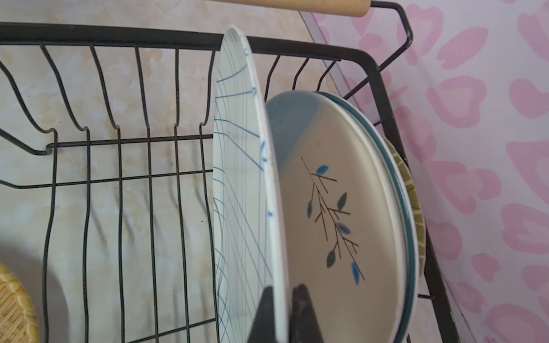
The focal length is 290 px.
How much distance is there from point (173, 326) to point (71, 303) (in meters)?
0.090

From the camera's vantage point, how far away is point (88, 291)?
0.278 m

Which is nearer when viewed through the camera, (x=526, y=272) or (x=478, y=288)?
(x=526, y=272)

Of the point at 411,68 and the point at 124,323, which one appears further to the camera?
the point at 411,68

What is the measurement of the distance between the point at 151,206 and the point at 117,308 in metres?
0.088

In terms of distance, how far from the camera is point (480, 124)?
30.1 centimetres

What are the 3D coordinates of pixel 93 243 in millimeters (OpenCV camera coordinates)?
(-171, 62, 286)

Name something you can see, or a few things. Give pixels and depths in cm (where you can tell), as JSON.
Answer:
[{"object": "blue-cream plate", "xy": [340, 214], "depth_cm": 20.1}, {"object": "yellow-green weave plate", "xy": [416, 209], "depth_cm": 17.4}, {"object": "grid-line plate", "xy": [242, 170]}, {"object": "black wire dish rack", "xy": [95, 148]}]

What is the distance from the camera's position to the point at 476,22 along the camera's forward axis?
0.269 metres

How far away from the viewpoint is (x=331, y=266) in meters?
0.209

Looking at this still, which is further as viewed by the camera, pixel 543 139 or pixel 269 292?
pixel 543 139

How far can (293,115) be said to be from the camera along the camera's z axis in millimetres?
235

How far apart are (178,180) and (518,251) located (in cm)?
37.7

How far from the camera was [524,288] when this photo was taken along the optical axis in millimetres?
327

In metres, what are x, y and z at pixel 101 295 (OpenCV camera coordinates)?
(-0.157, 0.104, 0.280)

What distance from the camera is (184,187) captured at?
1.055 ft

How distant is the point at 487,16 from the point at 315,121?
0.684ft

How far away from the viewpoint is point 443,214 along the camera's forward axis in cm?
38.4
